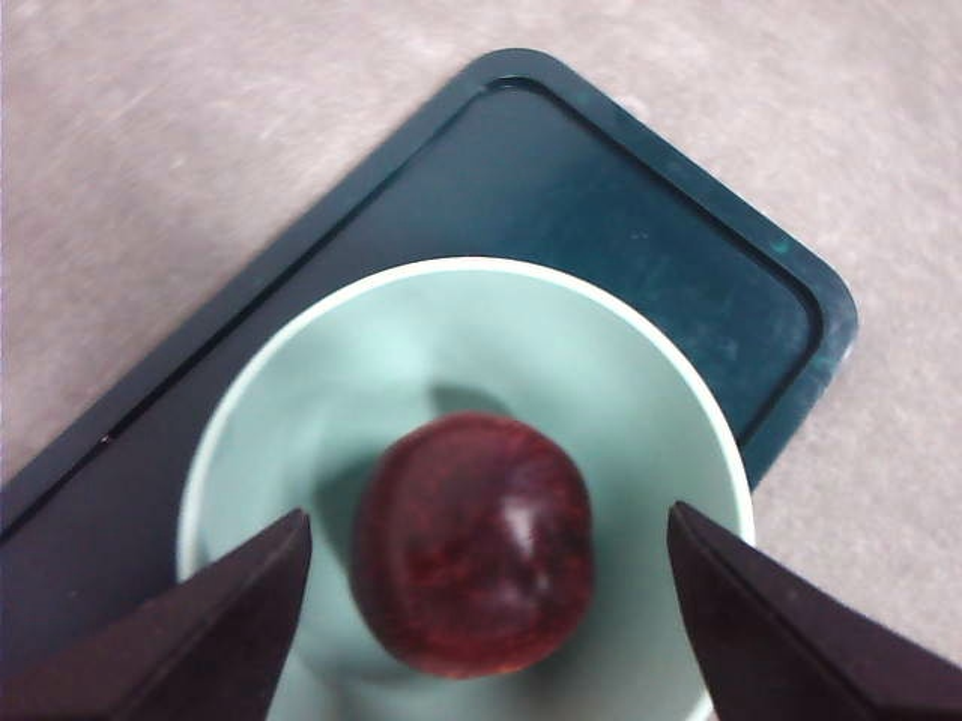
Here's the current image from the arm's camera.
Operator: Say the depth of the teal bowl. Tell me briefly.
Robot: It's roughly 175 mm from the lens.
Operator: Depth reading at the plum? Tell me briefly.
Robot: 151 mm.
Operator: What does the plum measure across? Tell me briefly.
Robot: Maybe 58 mm.
